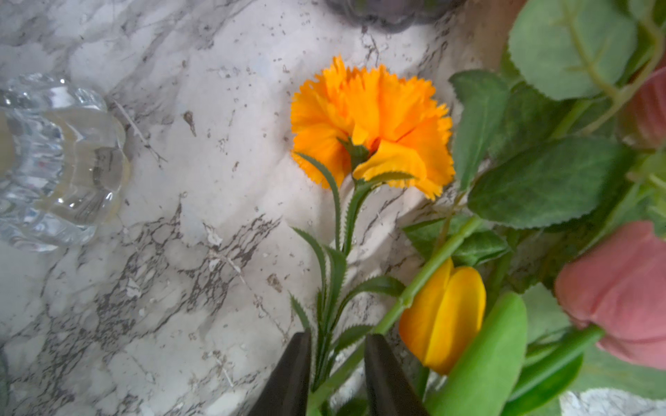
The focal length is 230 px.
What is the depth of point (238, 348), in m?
0.128
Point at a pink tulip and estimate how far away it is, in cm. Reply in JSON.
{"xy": [611, 286], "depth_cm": 7.7}
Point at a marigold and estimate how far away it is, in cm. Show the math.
Pixel: (375, 110)
Edge pixels: (291, 117), (450, 135)
Span in the image = √((450 - 291)² + (135 - 117)²) = 160 px
Physical span ≈ 6.2 cm
Distance from the camera = focal length × physical span / span in the image = 230 × 6.2 / 160 = 8.9 cm
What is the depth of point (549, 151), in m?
0.087
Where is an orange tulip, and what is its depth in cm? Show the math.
Pixel: (440, 324)
Edge pixels: (415, 356), (477, 272)
Span in the image = √((477 - 415)² + (356 - 272)²) = 104 px
Physical span ≈ 4.2 cm
Distance from the camera = focal length × physical span / span in the image = 230 × 4.2 / 104 = 9.3 cm
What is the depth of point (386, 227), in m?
0.125
